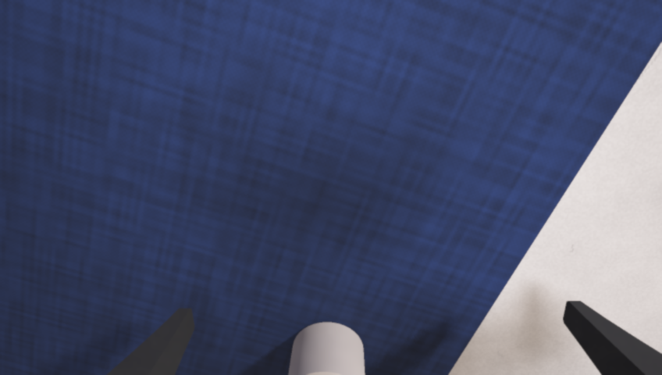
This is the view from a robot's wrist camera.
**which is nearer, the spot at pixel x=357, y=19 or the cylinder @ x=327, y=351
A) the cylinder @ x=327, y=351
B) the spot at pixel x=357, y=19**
B)

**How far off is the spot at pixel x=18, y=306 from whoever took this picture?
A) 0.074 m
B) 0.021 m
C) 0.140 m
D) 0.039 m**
C)

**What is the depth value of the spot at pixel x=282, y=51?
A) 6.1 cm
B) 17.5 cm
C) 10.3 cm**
C)

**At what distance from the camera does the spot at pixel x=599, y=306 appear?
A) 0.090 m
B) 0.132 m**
B)

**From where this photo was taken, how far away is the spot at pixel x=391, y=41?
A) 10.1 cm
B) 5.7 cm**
A)

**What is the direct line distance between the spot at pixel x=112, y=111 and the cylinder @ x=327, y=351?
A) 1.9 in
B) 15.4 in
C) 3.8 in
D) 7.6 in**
C)

